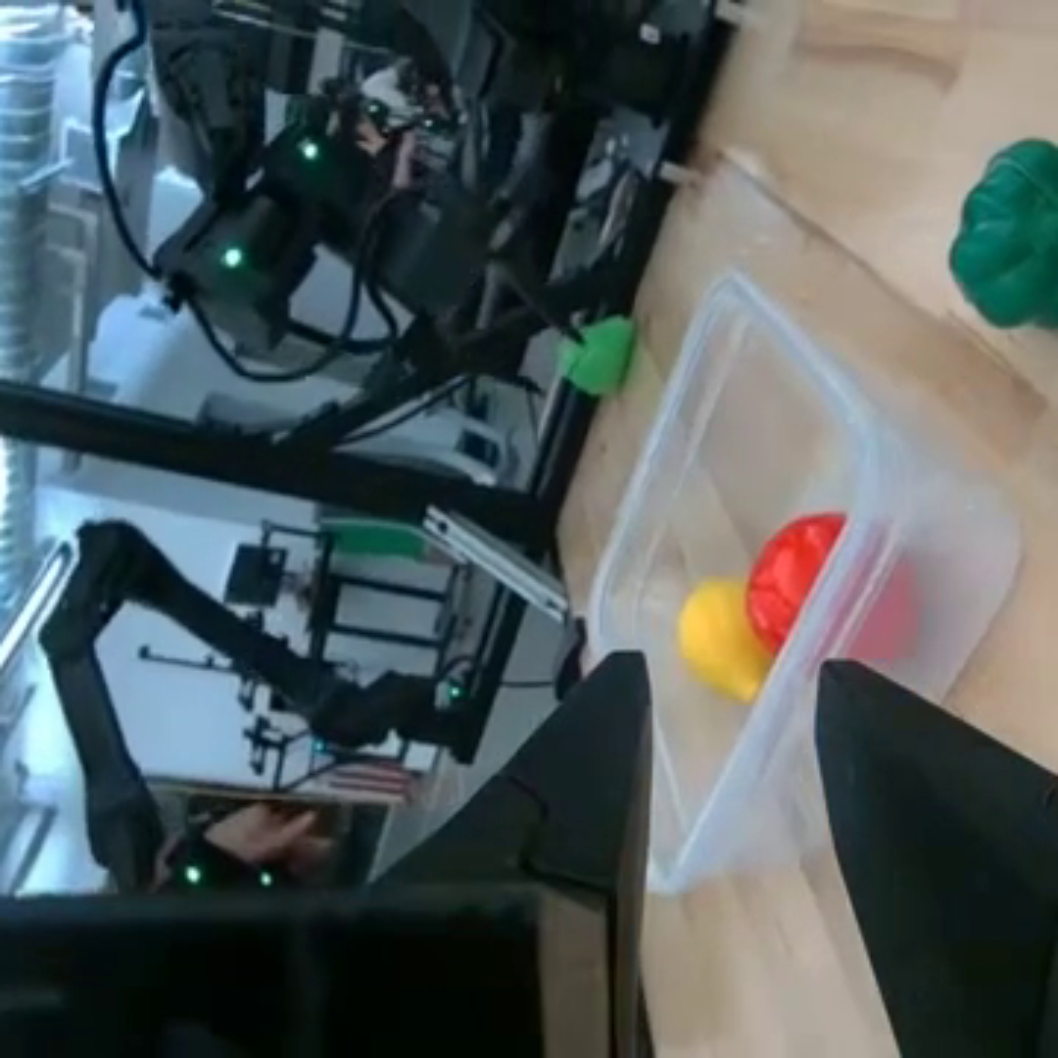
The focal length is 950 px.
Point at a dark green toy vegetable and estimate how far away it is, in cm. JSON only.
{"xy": [1050, 207], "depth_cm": 24.1}
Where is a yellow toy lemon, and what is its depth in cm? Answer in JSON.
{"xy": [724, 650], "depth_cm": 37.1}
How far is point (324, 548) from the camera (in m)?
4.69
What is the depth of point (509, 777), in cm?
7.3
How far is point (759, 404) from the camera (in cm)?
47.0
